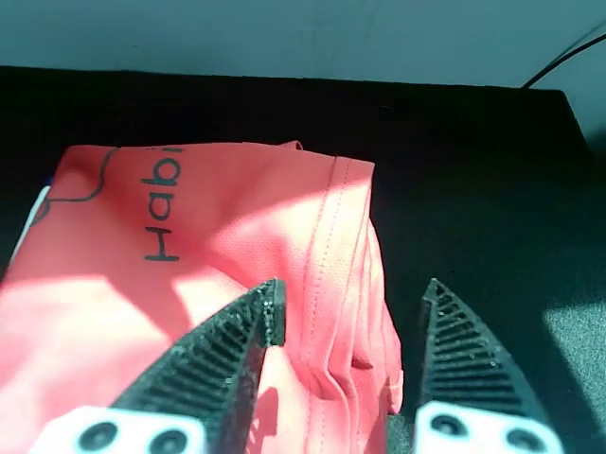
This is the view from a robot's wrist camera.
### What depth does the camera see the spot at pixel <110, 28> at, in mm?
about 282 mm

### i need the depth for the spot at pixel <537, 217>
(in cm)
about 35.4 cm

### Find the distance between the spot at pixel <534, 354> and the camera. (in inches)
about 12.1 in

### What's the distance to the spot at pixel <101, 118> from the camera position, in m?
about 0.291 m

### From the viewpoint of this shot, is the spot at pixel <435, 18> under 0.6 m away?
yep

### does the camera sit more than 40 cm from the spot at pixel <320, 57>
nope

